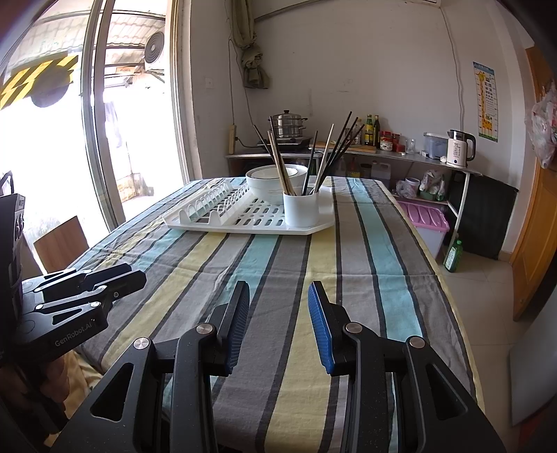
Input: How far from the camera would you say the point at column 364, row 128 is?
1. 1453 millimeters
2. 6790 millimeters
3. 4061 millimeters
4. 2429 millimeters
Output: 1
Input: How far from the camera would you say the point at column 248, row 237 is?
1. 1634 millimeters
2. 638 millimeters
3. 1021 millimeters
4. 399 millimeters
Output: 4
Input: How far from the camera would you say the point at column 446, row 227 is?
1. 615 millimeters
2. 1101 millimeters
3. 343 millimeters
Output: 2
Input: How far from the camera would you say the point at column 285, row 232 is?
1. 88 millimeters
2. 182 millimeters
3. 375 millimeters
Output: 3
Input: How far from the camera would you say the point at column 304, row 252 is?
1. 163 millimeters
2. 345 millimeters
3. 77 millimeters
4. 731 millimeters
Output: 2
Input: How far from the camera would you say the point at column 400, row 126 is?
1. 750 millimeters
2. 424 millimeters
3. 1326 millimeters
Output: 3
